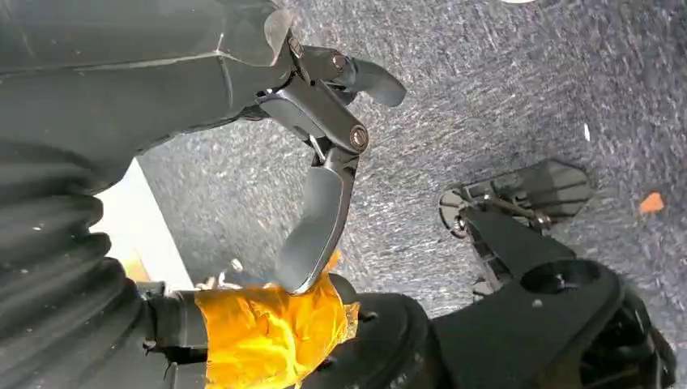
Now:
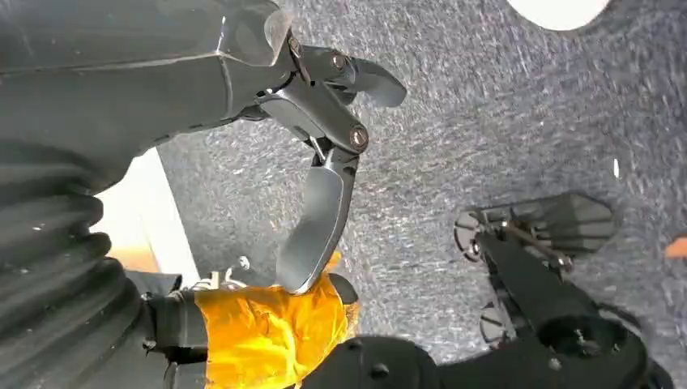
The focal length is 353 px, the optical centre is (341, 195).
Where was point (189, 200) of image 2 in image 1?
[175, 209]
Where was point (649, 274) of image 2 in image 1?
[626, 231]
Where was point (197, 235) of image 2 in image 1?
[186, 242]
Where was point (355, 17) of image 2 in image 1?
[323, 8]
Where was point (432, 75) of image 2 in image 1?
[404, 59]
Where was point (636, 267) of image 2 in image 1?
[614, 225]
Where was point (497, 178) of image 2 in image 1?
[476, 154]
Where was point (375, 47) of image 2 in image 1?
[346, 36]
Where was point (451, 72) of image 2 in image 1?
[422, 54]
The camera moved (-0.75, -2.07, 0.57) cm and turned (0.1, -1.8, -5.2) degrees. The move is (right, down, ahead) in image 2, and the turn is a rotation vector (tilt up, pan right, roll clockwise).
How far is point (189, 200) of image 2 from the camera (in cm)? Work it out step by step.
Match in image 1: (175, 209)
Lens distortion: small
Without the rotation = (175, 209) rotated by (-0.1, 1.8, 5.2) degrees = (188, 195)
Parallax in y = 195 - 200 = -5 px, too small to triangulate
Estimated depth ~ 128.8 cm
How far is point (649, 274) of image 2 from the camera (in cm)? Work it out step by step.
Match in image 1: (626, 231)
Lens distortion: small
Without the rotation = (626, 231) rotated by (-0.1, 1.8, 5.2) degrees = (640, 259)
Parallax in y = 259 - 274 = -15 px
Pixels from centre = 259 - 195 = 64 px
Depth = (focal length * move down - pixels from centre * move ahead) / parallax = (353 * (-2.07) - 64 * 0.57) / (-15) = (-730.71 - 36.48) / (-15) = -767.19 / (-15) = 51.1 cm
